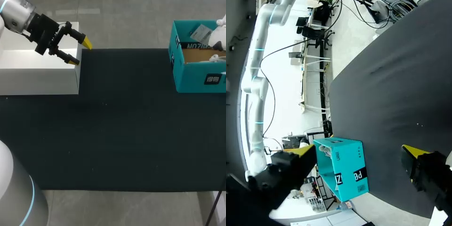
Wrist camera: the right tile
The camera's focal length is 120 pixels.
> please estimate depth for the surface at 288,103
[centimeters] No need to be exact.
Approximately 308 centimeters
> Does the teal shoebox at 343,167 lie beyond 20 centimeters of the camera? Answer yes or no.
Yes
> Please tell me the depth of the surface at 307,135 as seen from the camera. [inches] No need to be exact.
Approximately 108 inches
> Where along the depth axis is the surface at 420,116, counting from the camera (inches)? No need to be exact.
Approximately 10 inches
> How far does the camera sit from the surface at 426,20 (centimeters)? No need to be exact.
Approximately 18 centimeters
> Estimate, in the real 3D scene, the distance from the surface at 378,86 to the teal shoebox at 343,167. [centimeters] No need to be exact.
Approximately 36 centimeters
